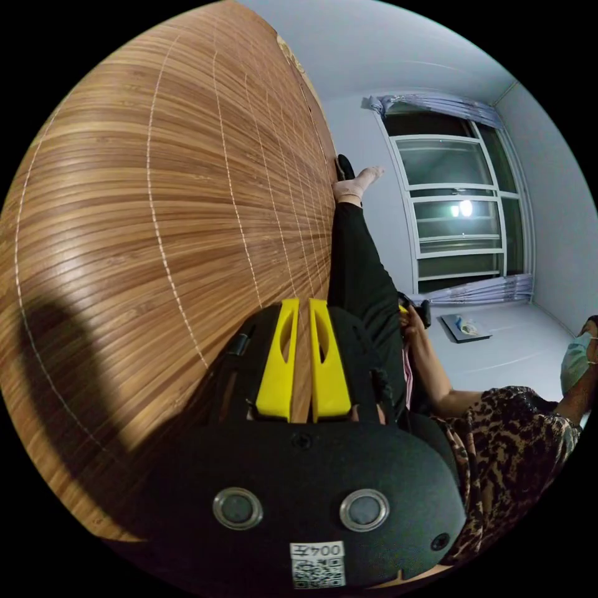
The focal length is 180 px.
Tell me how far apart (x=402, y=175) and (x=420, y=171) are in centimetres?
32.8

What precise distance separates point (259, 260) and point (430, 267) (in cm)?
310.7

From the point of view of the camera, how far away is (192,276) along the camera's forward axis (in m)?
0.118

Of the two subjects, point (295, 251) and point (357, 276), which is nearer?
point (295, 251)

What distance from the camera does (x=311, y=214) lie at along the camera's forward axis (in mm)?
413

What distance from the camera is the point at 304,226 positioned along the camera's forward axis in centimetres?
35.8

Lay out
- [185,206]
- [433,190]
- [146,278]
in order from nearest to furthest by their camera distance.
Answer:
1. [146,278]
2. [185,206]
3. [433,190]

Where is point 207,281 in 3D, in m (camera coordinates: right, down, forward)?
(-0.077, -0.018, 0.132)

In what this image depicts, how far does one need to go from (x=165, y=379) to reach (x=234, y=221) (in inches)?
6.16

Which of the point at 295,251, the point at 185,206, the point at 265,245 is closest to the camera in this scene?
the point at 185,206

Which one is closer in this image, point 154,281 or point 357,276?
point 154,281

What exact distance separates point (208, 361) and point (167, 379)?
0.039m

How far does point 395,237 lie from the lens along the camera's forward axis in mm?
2315

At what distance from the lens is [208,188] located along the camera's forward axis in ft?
0.421

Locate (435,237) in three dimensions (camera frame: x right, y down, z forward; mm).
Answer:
(2100, -1037, 2152)

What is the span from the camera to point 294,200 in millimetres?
318

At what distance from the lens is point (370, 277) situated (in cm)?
53.7

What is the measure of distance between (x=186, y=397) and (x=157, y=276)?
0.087 m

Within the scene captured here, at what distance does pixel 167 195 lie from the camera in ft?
0.302

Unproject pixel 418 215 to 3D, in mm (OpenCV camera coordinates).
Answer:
(1785, -1338, 2115)

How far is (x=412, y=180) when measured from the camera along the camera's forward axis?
189.9 centimetres

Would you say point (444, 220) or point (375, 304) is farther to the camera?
point (444, 220)

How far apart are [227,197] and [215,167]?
3.4cm
